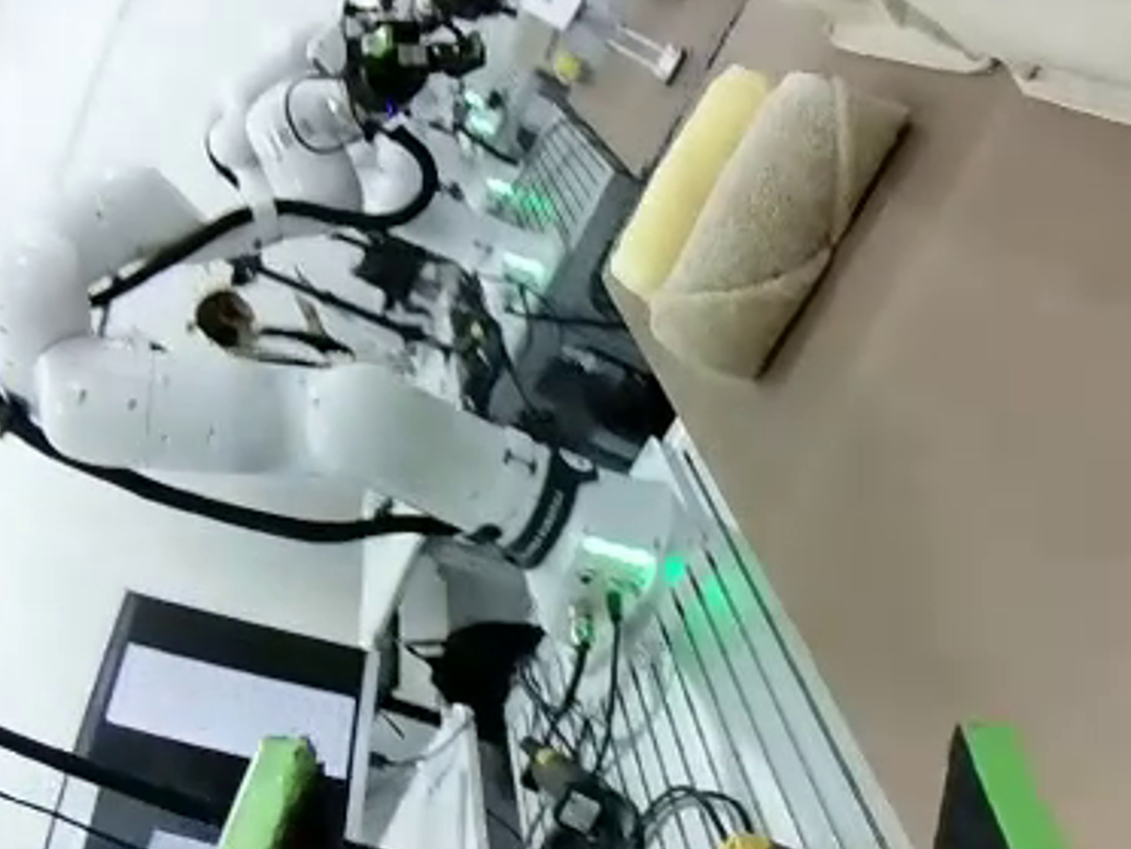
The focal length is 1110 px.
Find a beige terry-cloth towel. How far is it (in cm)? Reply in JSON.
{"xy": [773, 223], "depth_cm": 69.7}
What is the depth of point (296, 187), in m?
1.188
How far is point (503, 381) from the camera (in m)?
2.240
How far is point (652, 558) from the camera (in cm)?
110.3
